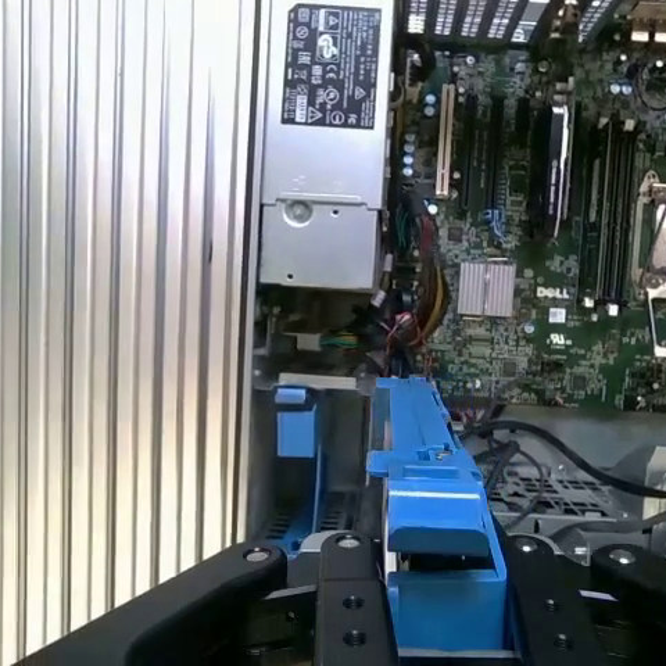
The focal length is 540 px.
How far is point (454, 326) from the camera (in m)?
0.444
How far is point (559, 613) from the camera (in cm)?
8.2
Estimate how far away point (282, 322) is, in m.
0.339
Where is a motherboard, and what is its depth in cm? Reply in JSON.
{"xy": [593, 179], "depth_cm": 42.9}
